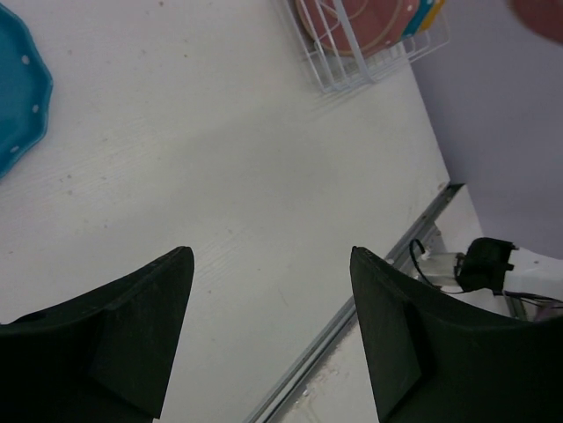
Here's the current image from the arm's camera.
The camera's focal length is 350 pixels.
Q: How far the fingers are from the blue plate at [26, 81] in cm?
A: 30 centimeters
